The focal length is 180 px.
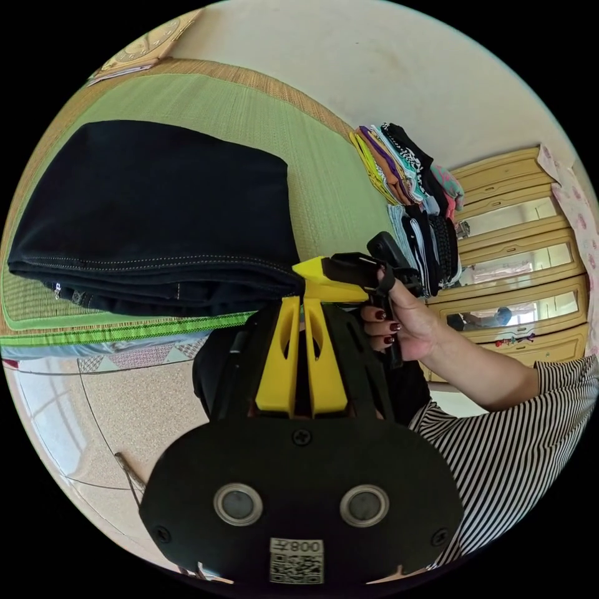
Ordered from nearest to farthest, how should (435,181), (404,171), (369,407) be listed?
(369,407), (404,171), (435,181)

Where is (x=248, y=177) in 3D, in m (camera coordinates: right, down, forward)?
(-0.089, -0.215, 0.243)

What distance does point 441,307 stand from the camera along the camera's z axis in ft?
4.136

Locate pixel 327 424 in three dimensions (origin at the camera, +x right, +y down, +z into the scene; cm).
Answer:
(0.9, 4.0, 5.0)

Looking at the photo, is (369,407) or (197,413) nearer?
(369,407)

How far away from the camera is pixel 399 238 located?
678mm

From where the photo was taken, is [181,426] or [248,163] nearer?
[248,163]

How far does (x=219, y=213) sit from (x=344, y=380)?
0.834ft

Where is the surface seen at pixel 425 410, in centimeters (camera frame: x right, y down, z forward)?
(26.3, 22.5, 27.3)

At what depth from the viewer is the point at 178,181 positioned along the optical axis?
0.180 metres

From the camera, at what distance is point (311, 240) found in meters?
0.356

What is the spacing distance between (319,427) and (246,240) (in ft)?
0.785

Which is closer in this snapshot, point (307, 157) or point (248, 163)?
point (248, 163)

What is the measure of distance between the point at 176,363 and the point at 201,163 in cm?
74.4

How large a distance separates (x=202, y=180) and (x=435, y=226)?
1253 mm

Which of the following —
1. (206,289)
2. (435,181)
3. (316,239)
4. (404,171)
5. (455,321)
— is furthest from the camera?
(455,321)

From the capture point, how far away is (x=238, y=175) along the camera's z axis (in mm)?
233

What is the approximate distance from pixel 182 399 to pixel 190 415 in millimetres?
89

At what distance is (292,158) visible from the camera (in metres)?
0.358

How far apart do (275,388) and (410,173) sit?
0.898 m

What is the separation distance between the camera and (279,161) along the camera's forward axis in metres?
0.280

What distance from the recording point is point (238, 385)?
0.067 meters

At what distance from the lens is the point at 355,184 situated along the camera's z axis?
0.534 metres
